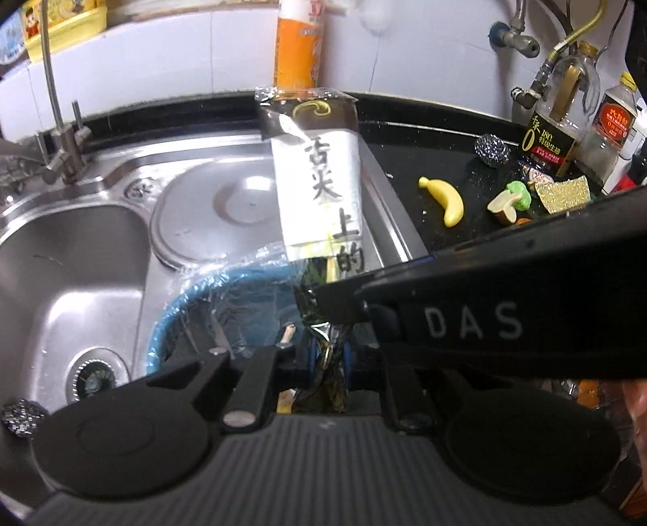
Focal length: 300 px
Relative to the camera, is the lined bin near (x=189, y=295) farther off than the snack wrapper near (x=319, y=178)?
yep
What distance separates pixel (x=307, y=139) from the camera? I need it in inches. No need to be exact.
5in
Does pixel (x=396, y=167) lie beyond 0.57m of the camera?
nope
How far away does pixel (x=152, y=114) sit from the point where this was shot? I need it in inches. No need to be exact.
13in
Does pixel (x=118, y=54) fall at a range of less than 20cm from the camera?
nope
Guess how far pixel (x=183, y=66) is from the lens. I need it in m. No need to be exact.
0.31m
